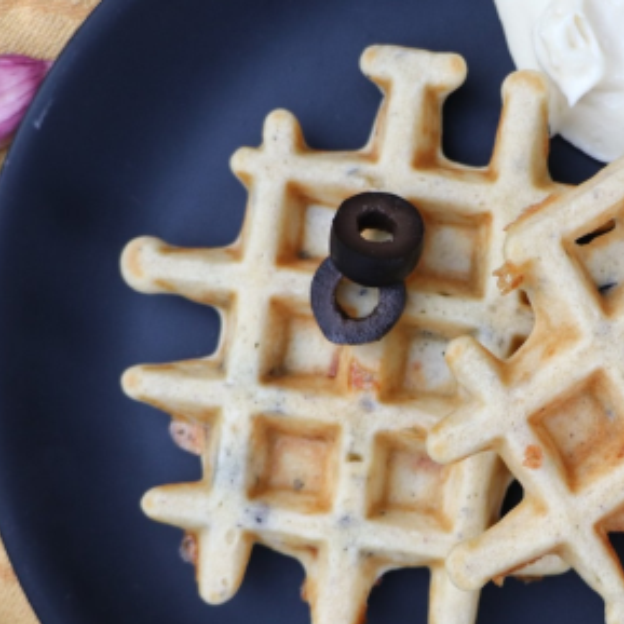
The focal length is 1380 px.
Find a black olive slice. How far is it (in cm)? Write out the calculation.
Location: (350, 324)
Endpoints: (312, 296), (398, 320)
Size in the image = √((398 - 312)² + (320 - 296)²) = 89 px
Actual size ≈ 1.7 cm
Distance = focal length × actual size / size in the image = 1380 × 1.7 / 89 = 26.4 cm
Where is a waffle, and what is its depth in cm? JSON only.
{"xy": [329, 400], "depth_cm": 27.5}
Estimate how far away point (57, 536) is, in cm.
30.1
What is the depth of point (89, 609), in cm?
30.1
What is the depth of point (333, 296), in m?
0.264
